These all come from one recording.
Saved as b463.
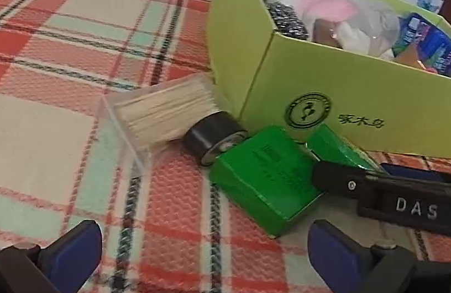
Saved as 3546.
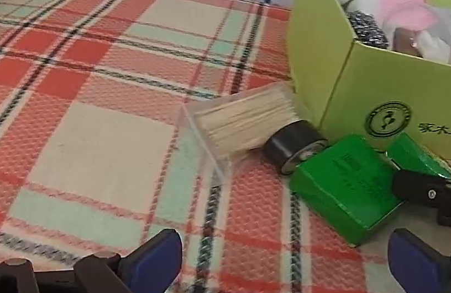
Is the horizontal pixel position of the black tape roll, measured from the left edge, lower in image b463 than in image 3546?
Yes
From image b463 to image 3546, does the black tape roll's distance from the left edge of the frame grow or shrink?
Grow
